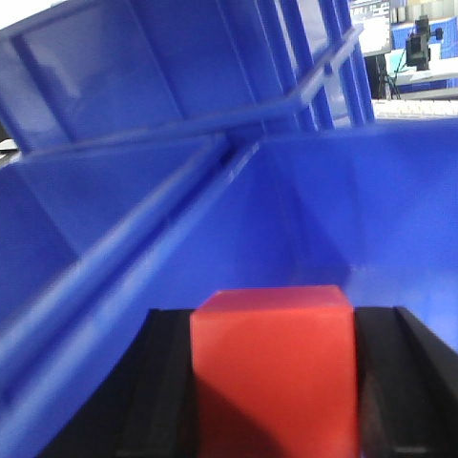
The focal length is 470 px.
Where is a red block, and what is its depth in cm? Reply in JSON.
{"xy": [274, 352], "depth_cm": 9.6}
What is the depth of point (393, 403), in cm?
8.1
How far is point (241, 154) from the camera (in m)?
0.476
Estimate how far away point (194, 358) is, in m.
0.097
